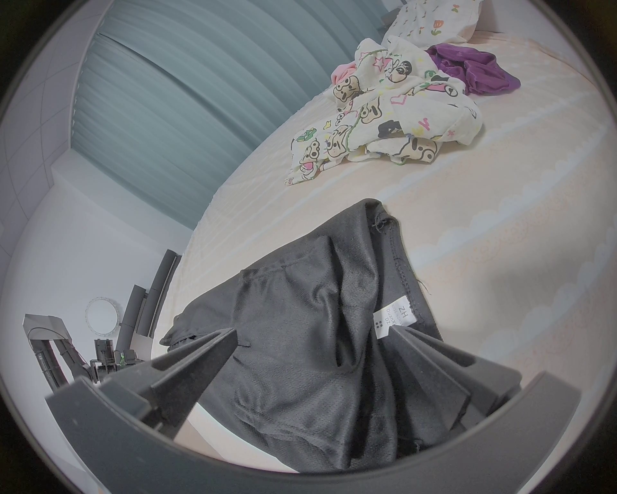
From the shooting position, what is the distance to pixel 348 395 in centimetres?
8.7

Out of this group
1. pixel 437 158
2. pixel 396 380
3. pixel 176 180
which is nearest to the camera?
pixel 396 380

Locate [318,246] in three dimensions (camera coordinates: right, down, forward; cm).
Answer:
(1.1, 0.0, 17.0)

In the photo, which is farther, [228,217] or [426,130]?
[228,217]

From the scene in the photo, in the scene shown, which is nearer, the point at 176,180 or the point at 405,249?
the point at 405,249

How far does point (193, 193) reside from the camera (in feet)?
5.738

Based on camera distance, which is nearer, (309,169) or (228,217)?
(309,169)

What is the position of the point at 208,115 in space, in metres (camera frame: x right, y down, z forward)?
(-0.865, -1.142, 1.072)

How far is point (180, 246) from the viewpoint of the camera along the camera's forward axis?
6.821 ft

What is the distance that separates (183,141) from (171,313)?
63.71 inches

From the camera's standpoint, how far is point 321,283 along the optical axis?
0.148m

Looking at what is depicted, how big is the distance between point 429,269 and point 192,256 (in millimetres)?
873

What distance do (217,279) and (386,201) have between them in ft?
1.171

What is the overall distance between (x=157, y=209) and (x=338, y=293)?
286.4 cm

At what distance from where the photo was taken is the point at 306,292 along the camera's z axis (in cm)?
15.6

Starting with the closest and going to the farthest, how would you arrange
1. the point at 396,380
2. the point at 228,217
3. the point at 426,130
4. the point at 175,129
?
the point at 396,380
the point at 426,130
the point at 228,217
the point at 175,129

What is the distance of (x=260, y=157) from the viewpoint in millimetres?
732

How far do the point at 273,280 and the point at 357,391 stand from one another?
142 millimetres

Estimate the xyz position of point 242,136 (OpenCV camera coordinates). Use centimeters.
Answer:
(-58.7, -99.3, 126.7)

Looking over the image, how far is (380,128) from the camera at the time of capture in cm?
14.4

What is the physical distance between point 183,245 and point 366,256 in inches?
108.06

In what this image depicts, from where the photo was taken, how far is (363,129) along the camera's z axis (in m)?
0.164

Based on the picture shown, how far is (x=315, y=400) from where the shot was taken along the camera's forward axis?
98 millimetres
